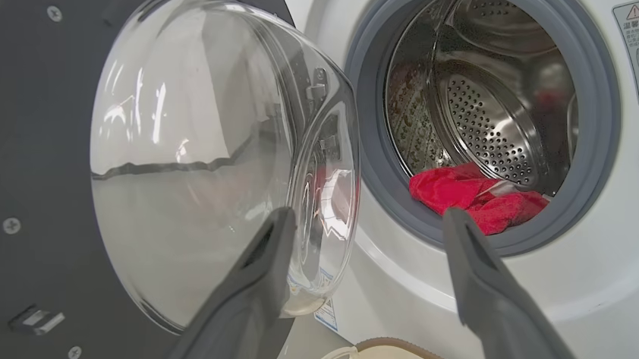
- How much more remote from the camera is the drum seen at (493,113) than the point at (371,97)?
- ~20.2 cm
- How far off is the point at (176,21) from whoever took this picture?
- ~26.0 cm
- how far away is the drum seen at (493,113) from the point at (373,324)
- ~48.0 cm
